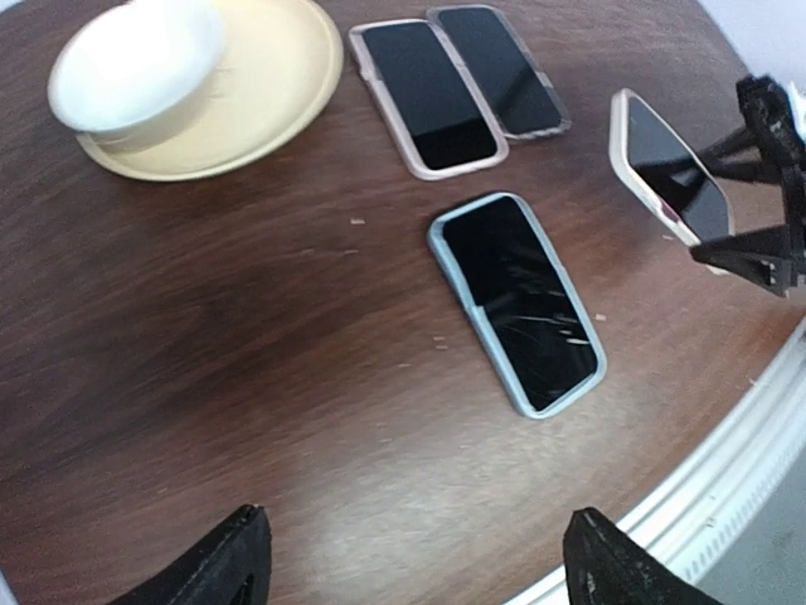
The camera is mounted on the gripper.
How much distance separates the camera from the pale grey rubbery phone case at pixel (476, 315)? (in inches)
10.7

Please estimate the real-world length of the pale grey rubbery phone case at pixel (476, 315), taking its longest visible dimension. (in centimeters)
15.6

